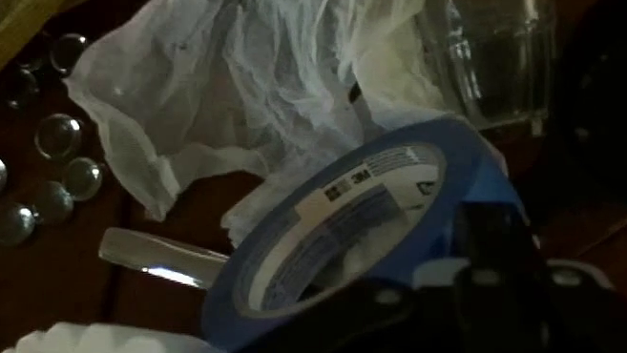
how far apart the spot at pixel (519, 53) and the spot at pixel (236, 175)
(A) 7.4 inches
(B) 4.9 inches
B
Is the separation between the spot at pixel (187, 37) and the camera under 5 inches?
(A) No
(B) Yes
A
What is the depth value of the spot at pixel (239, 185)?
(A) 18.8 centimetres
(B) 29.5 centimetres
B
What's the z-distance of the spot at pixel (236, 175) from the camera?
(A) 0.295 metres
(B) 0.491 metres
A
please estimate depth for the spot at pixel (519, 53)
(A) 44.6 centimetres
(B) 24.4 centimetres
B
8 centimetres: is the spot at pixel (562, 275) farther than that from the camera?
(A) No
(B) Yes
B
